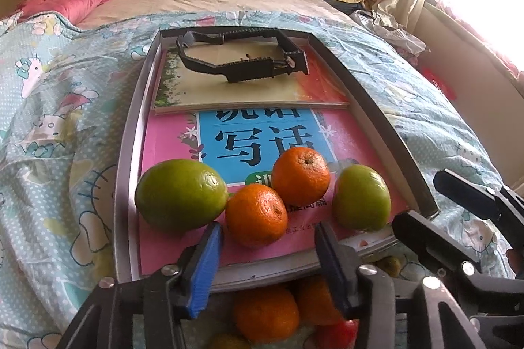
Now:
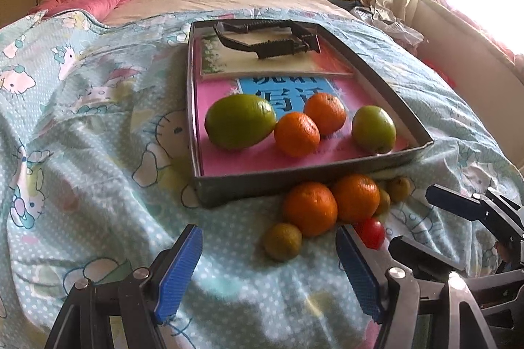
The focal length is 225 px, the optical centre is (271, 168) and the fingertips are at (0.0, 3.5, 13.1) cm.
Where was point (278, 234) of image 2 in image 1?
out of view
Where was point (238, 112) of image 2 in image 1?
[170, 191]
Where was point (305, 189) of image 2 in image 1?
[256, 304]
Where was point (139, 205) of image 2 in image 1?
[70, 305]
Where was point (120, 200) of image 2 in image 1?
[53, 294]
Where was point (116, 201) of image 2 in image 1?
[51, 294]
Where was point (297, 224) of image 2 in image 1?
[246, 337]
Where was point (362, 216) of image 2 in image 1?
[329, 323]
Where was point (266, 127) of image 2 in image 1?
[211, 212]
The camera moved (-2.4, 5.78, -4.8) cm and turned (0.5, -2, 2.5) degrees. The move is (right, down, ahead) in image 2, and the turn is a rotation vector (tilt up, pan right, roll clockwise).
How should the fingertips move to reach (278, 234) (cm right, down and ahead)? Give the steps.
Same point in image 1: out of view, so can't triangulate
Depth by eye: about 13.8 cm
Right of the camera: about 0.5 cm
Down from the camera: about 4.2 cm
Offset = (right, down, depth) - fingertips = (0.5, 4.2, 13.8) - (0.0, 3.5, 13.1) = (0.5, 0.7, 0.7) cm
Is that point where the fingertips would close? maybe
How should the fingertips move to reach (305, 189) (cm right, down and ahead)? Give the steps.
Same point in image 1: (256, 304)
Lens distortion: too large to triangulate
Depth by eye: about 14.9 cm
Right of the camera = (x - centre x) * depth / focal length = (305 - 271) * 14.9 / 225 = 2.3 cm
Down from the camera = (y - centre y) * depth / focal length = (189 - 168) * 14.9 / 225 = 1.4 cm
Offset = (right, down, depth) - fingertips = (2.3, 1.4, 14.9) - (0.0, 3.5, 13.1) = (2.3, -2.1, 1.8) cm
Is that point where the fingertips would close? no
